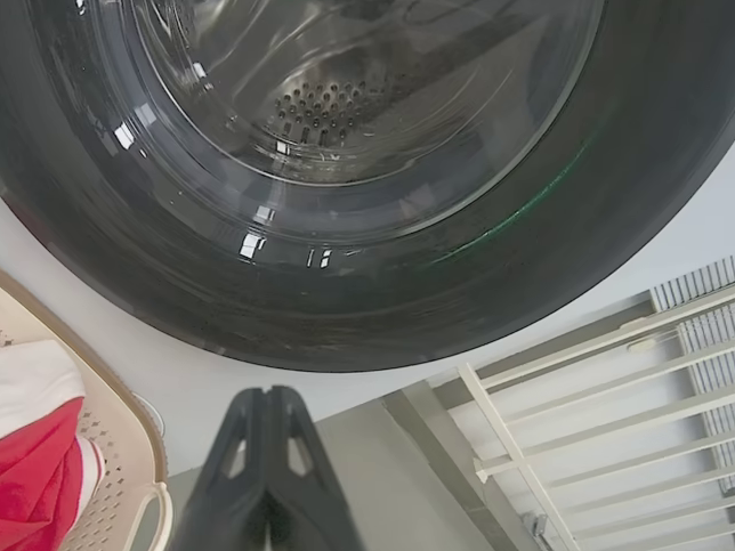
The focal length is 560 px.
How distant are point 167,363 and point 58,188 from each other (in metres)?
0.18

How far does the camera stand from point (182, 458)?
0.55 m

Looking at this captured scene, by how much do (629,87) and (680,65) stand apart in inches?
1.06

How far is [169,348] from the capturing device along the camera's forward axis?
0.49 metres

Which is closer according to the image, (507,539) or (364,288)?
(364,288)

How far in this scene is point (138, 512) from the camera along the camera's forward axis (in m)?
0.49

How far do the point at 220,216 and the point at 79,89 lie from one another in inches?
5.40

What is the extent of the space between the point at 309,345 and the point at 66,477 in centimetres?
23.6

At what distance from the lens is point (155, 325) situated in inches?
17.30

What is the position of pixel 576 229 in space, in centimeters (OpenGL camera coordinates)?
(14.1, 2.9, -41.5)

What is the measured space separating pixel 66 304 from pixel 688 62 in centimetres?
47.9

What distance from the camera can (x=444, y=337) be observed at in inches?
17.39

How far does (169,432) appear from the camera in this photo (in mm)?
535

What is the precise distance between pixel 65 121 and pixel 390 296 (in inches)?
10.98

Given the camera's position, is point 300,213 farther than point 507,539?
No

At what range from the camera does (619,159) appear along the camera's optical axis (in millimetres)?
394

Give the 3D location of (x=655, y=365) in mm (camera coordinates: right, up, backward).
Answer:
(798, -259, -1679)

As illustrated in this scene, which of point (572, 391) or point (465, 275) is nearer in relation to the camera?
point (465, 275)

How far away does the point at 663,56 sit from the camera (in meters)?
0.36

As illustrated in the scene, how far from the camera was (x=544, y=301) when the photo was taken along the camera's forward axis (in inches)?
16.82

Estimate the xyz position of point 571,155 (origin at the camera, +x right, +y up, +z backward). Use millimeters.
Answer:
(131, 76, -404)
